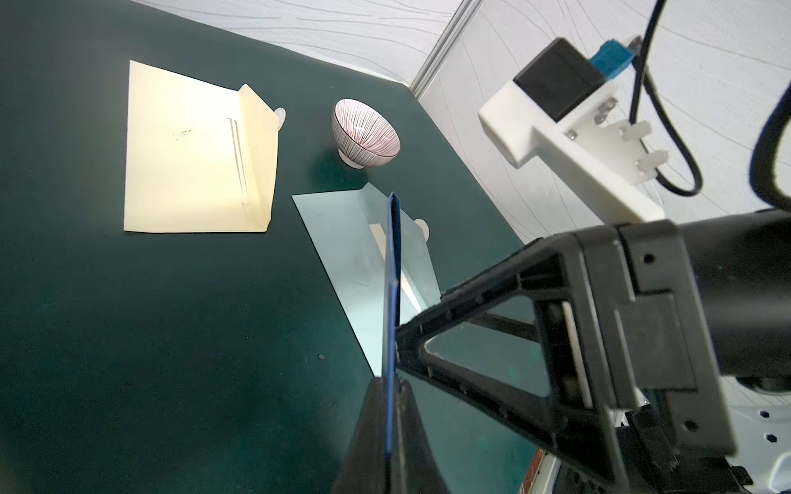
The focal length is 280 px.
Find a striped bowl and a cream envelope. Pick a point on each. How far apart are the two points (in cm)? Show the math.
Striped bowl: at (369, 138), depth ~ 45.6 cm
Cream envelope: at (201, 131), depth ~ 31.5 cm
Gap across the image ~ 18.4 cm
Depth gap = 45.6 - 31.5 = 14.1 cm
Total distance = sqrt(gap across the image**2 + depth gap**2) = sqrt(18.4**2 + 14.1**2) = 23.2 cm
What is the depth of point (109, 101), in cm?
27.5
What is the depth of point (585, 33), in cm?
53.6
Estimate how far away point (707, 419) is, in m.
0.08
